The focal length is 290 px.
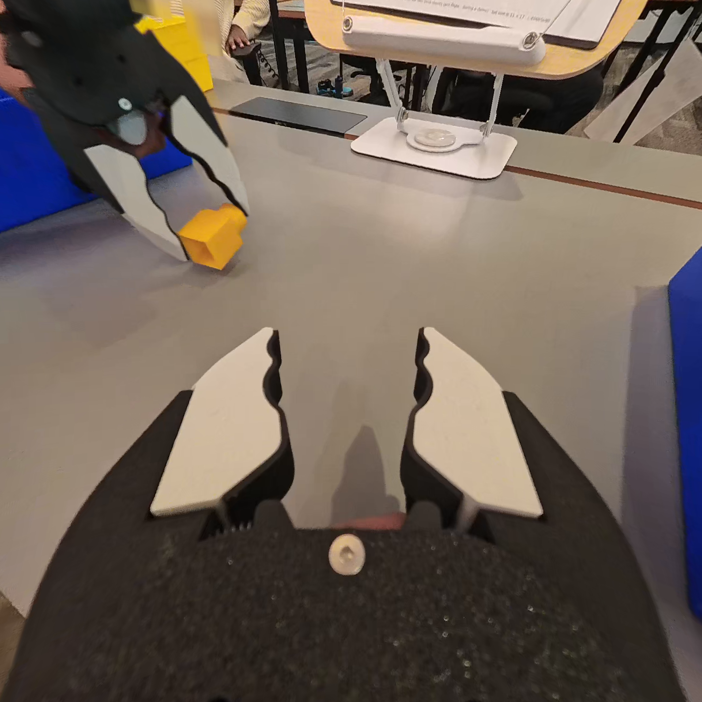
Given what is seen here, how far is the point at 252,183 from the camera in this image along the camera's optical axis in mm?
392

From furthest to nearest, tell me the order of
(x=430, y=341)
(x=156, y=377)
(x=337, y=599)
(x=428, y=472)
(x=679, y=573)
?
(x=156, y=377)
(x=679, y=573)
(x=430, y=341)
(x=428, y=472)
(x=337, y=599)

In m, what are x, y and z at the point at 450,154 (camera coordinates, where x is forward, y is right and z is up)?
(0.434, 0.147, 0.290)

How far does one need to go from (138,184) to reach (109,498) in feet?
0.802

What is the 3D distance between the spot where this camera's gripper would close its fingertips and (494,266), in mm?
214

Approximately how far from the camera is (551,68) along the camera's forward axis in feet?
0.932

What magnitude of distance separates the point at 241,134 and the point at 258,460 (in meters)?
0.603

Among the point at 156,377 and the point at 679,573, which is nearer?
the point at 679,573

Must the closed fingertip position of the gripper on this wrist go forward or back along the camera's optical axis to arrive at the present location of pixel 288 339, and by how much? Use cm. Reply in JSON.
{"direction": "forward", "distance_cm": 9.3}

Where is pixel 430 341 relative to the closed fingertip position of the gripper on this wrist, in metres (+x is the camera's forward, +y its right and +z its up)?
(-0.030, 0.031, -0.006)

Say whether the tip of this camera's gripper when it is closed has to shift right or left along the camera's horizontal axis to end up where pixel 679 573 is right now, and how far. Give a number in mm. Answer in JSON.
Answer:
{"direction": "right", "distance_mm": 163}

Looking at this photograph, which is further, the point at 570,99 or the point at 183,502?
the point at 570,99

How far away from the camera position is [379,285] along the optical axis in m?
0.273

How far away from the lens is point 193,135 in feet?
0.745

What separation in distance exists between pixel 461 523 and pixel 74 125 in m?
0.297

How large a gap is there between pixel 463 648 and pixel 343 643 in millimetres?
16

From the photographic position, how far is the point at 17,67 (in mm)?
165

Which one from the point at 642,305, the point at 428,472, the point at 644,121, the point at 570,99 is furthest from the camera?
the point at 644,121

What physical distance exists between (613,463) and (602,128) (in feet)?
7.639

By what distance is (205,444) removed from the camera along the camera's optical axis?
73 mm

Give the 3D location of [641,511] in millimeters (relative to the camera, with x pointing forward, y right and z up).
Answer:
(162, 160, -88)

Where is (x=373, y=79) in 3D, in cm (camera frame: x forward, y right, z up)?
(224.7, 16.9, 207.3)

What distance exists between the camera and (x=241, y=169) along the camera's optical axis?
0.416m

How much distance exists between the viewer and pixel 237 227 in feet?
0.899

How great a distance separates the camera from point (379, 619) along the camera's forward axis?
1.67 inches

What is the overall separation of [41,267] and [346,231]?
30.6cm
